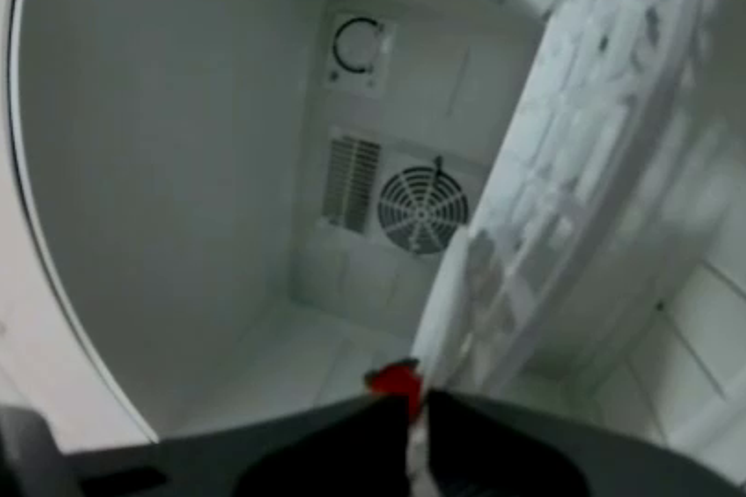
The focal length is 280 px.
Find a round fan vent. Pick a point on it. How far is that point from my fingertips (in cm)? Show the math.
Where the fingertips would meet: pixel (396, 392), depth ≈ 10.7 cm
Round fan vent: pixel (424, 205), depth ≈ 23.9 cm
Forward = object depth - fingertip depth = 23.9 - 10.7 = 13.2 cm
Right of the fingertips ≈ 1.6 cm
Down from the fingertips ≈ -10.3 cm
Distance = √(forward² + right² + down²) = √(13.2² + 1.6² + (-10.3)²) = 16.8 cm
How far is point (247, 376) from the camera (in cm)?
23.4
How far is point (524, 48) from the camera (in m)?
0.173
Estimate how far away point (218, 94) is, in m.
0.129
